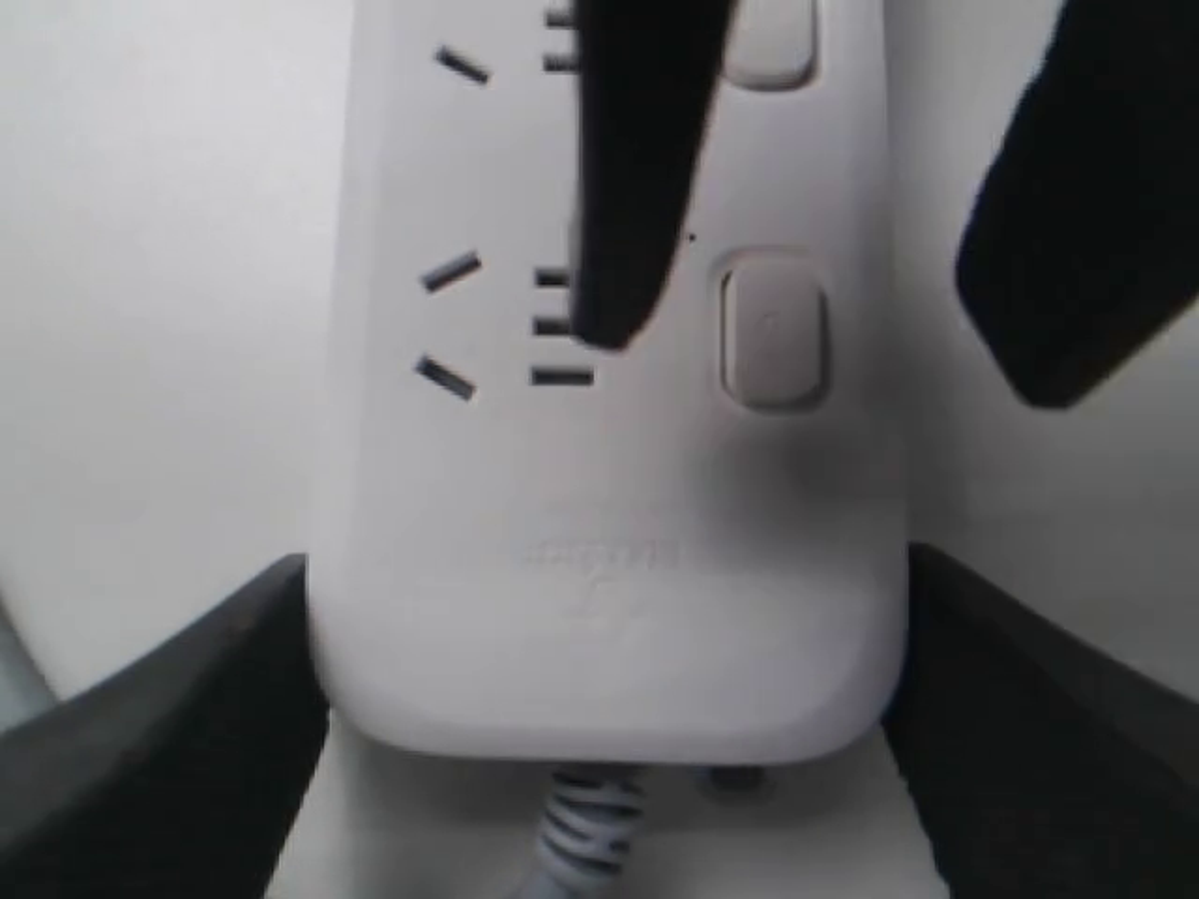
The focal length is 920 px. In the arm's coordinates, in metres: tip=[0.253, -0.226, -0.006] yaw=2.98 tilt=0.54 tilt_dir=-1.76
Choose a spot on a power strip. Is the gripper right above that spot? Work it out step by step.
Power strip: at (600, 544)
Going straight down, the gripper lands at: (609, 653)
Error right in the image ~ -0.001 m
Error up in the image ~ 0.013 m
Image right, in the arm's axes = (cos(yaw), sin(yaw)) = (cos(2.98), sin(2.98)) = (-0.987, 0.161)
Image up, in the arm's axes = (-sin(yaw), cos(yaw)) = (-0.161, -0.987)
Move = error right * image right + error up * image up = -0.001 * (-0.987, 0.161) + 0.013 * (-0.161, -0.987) = (-0.001, -0.013) m
Target = tip + move = (0.253, -0.226) + (-0.001, -0.013) = (0.252, -0.239) m
Length of the move = sqrt((-0.001)**2 + (-0.013)**2) = 0.013 m
Lined up (within 0.02 m)? 0.013 < 0.02, so yes
